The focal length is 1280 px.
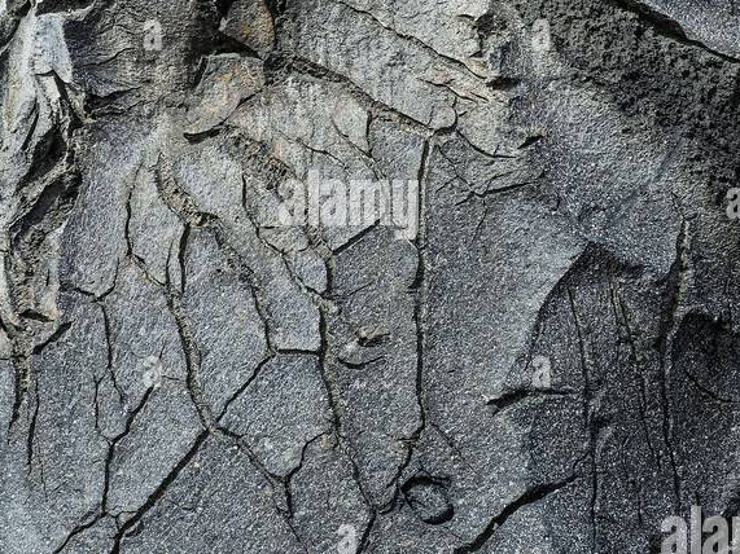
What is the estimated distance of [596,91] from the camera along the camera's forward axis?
6.73ft

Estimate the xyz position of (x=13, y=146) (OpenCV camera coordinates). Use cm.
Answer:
(-59, -22, 212)

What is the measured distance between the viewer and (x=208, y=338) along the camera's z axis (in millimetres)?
2013

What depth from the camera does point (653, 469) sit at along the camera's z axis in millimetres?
2026

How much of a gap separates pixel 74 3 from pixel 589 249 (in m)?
0.94

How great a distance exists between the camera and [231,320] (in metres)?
2.01

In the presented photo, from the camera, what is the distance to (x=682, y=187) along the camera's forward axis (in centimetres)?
207

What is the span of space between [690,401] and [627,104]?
49 centimetres

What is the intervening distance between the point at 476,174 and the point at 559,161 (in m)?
0.13

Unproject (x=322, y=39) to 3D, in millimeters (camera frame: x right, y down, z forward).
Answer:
(-78, -388, 2091)

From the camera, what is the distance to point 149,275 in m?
2.05

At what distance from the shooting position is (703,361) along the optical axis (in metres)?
2.08

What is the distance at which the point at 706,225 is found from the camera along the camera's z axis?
6.81 ft

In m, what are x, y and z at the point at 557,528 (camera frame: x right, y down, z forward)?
(0.28, 0.38, 1.94)

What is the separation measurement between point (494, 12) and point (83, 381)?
34.4 inches

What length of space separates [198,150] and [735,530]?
107cm

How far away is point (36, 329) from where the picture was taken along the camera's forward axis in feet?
6.78

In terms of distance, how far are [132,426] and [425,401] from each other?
0.46m
